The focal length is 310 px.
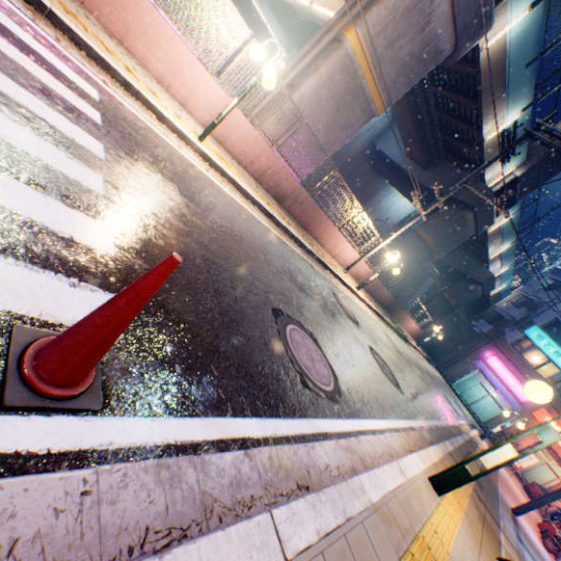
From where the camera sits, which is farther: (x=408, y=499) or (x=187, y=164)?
(x=187, y=164)

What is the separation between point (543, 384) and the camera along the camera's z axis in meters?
3.98

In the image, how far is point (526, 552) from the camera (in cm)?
671

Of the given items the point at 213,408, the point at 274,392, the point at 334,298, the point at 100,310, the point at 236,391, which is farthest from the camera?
the point at 334,298

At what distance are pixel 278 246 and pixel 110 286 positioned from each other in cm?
550

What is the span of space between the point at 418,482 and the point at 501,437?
1318 inches

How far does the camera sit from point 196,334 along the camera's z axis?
8.13 feet

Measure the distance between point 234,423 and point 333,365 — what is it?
2.95 metres

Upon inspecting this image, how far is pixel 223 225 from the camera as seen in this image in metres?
4.94

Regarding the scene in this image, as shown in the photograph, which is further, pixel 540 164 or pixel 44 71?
pixel 540 164

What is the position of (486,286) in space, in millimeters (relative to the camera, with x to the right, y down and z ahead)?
(20114, 630, 30604)

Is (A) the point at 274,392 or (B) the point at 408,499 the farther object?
(B) the point at 408,499

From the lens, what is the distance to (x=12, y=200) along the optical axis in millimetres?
1840

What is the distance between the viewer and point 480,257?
29971 mm

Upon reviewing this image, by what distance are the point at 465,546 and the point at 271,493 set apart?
3.45 m

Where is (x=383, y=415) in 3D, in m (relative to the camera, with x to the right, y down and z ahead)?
(1.76, 2.34, 5.33)

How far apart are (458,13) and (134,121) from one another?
1125 centimetres

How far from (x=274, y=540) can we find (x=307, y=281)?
20.2ft

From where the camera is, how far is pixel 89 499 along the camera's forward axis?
119cm

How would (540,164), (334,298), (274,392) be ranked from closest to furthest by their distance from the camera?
(274,392) → (334,298) → (540,164)

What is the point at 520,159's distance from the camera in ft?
60.9

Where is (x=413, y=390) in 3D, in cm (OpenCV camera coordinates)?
(423, 354, 992)

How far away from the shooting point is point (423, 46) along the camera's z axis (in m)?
10.4
